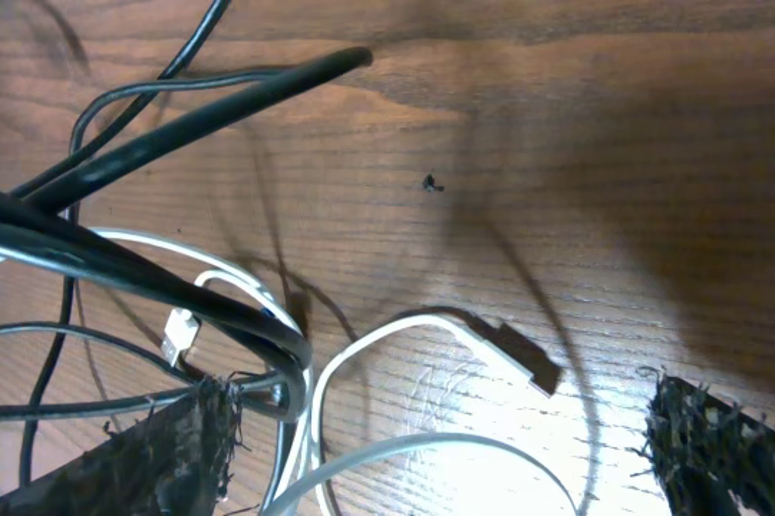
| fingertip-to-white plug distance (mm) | 157 |
